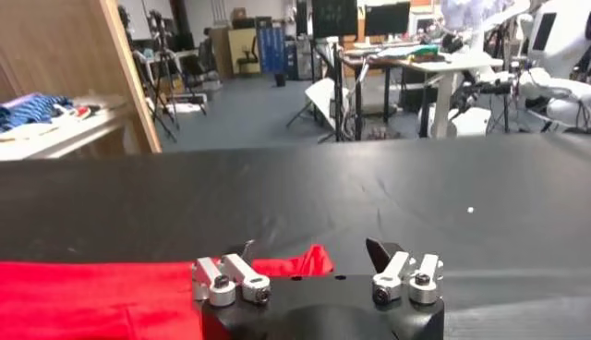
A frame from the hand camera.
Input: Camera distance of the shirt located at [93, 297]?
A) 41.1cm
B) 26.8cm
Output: B) 26.8cm
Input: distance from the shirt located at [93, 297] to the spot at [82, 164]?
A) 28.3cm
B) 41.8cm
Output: B) 41.8cm
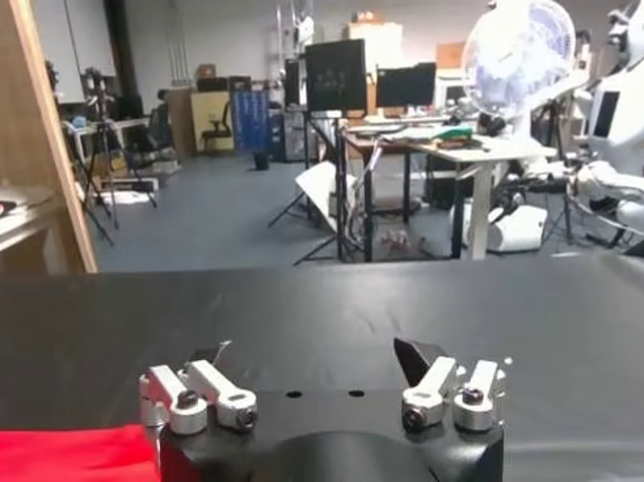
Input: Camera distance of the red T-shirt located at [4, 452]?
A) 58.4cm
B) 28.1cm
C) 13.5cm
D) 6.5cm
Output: B) 28.1cm
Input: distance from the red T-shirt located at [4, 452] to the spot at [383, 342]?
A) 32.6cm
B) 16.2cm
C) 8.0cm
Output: A) 32.6cm
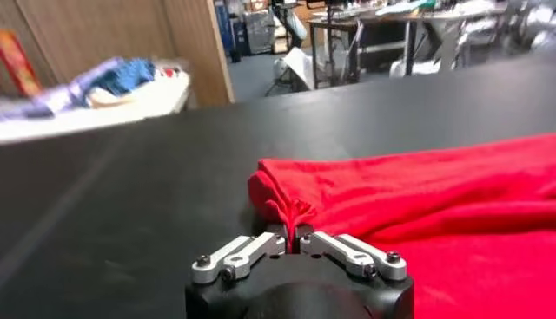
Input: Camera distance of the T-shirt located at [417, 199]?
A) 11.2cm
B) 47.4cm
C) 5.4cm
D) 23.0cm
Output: D) 23.0cm
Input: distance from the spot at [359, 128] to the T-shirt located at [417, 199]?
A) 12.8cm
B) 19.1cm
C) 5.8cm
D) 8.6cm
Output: B) 19.1cm
